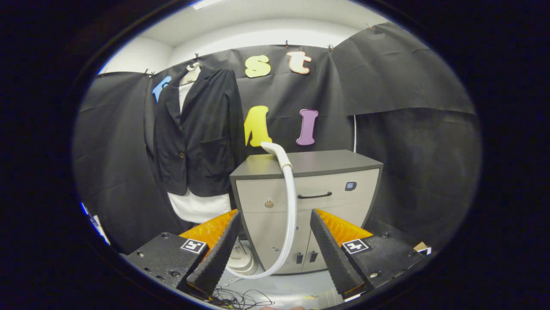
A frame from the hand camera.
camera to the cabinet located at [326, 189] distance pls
17.3in
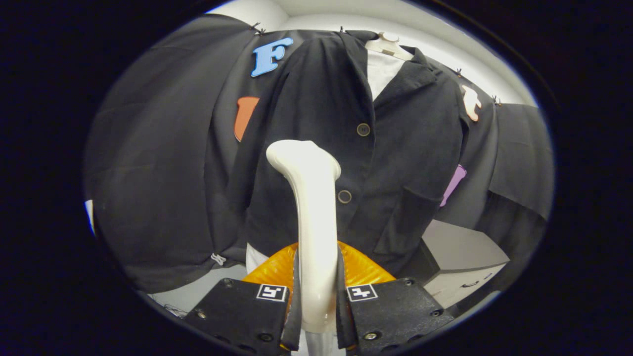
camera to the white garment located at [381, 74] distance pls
8.3in
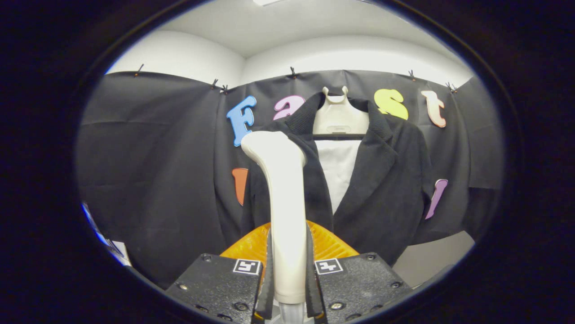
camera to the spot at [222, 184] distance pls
33.3in
